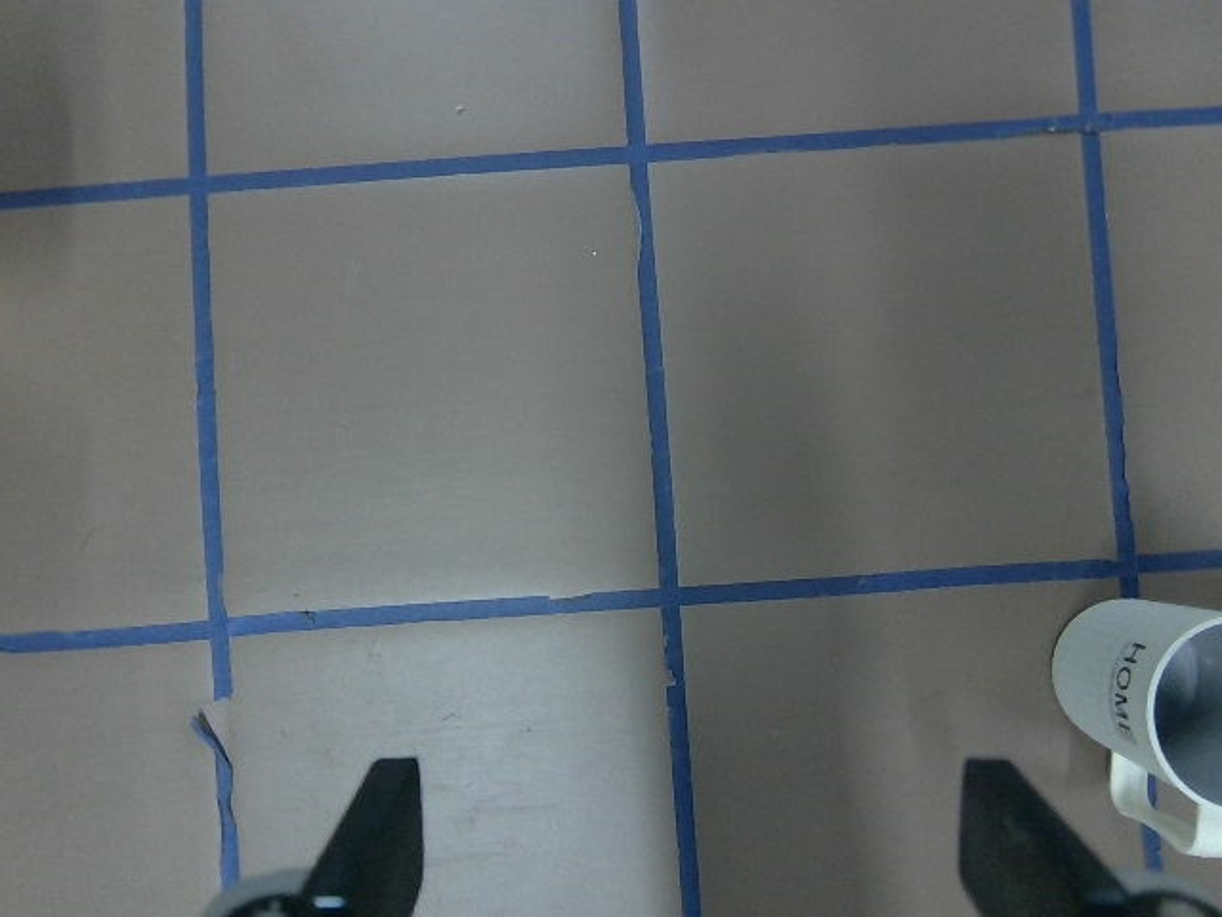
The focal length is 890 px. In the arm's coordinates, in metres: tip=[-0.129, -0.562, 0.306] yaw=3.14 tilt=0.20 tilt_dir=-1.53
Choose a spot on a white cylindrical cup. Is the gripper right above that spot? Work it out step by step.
White cylindrical cup: at (1135, 663)
Going straight down, the gripper lands at: (652, 624)
Gap right in the image: about 0.208 m
Gap up in the image: about -0.014 m
Image right, in the arm's axes = (cos(yaw), sin(yaw)) = (cos(3.14), sin(3.14)) = (-1.000, 0.002)
Image up, in the arm's axes = (-sin(yaw), cos(yaw)) = (-0.002, -1.000)
Move = gap right * image right + gap up * image up = 0.208 * (-1.000, 0.002) + (-0.014) * (-0.002, -1.000) = (-0.208, 0.014) m
Goal = tip + move = (-0.129, -0.562) + (-0.208, 0.014) = (-0.337, -0.548) m
Length of the move = sqrt((-0.208)^2 + 0.014^2) = 0.208 m
Lined up (within 0.02 m)? 0.208 >= 0.02, so no
